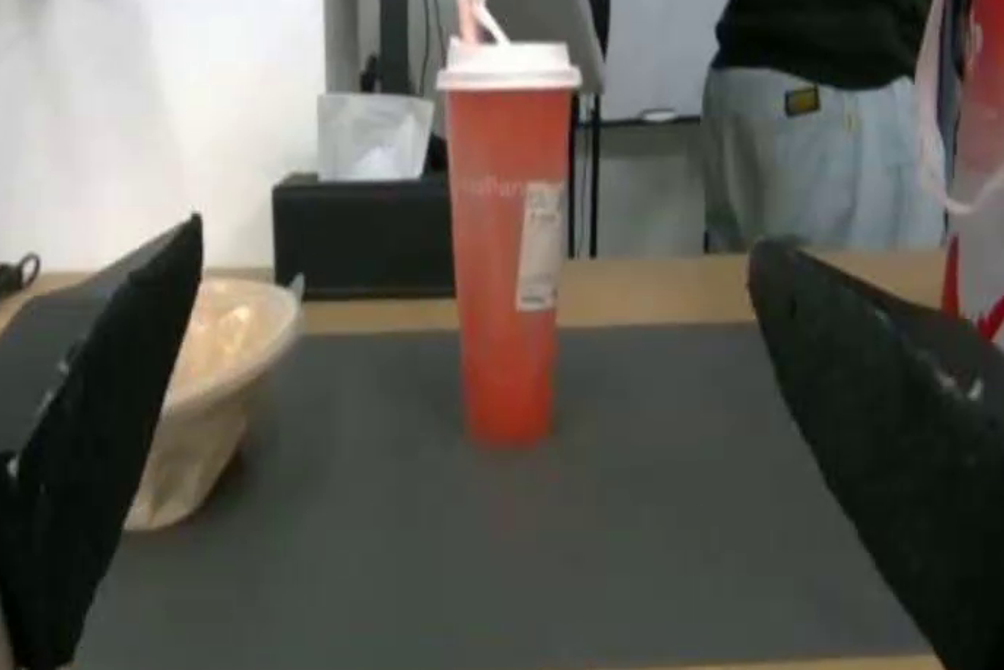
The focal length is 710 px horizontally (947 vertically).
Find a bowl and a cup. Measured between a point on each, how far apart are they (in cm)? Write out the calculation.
Bowl: at (222, 376), depth: about 35.4 cm
Cup: at (507, 231), depth: about 42.7 cm
Difference in the image plane: about 16.2 cm
Depth difference = 42.7 - 35.4 = 7.3 cm
Total distance = sqrt(difference in the image plane^2 + depth difference^2) = sqrt(16.2^2 + 7.3^2) = 17.8 cm
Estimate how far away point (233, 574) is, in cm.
34.7
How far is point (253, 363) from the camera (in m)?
0.37
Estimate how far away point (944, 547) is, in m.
0.08
